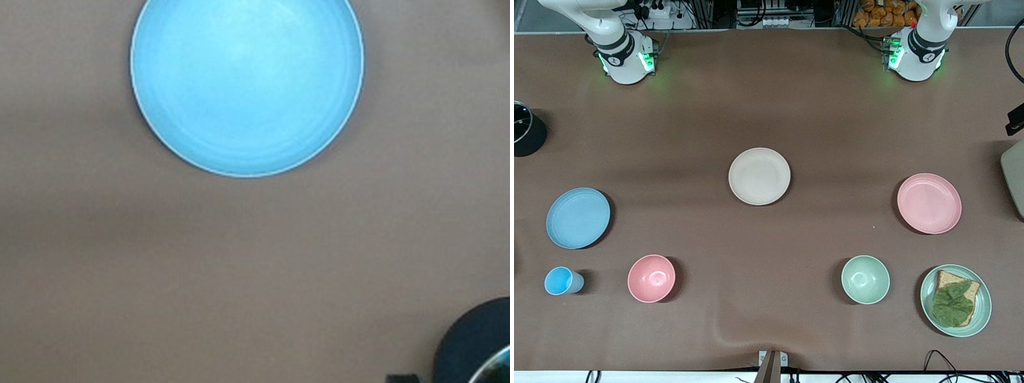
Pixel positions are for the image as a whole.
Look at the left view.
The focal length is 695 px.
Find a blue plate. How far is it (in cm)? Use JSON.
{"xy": [247, 58], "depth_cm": 61.4}
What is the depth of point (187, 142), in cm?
62.0
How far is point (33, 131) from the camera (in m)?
0.627
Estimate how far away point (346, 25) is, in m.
0.608
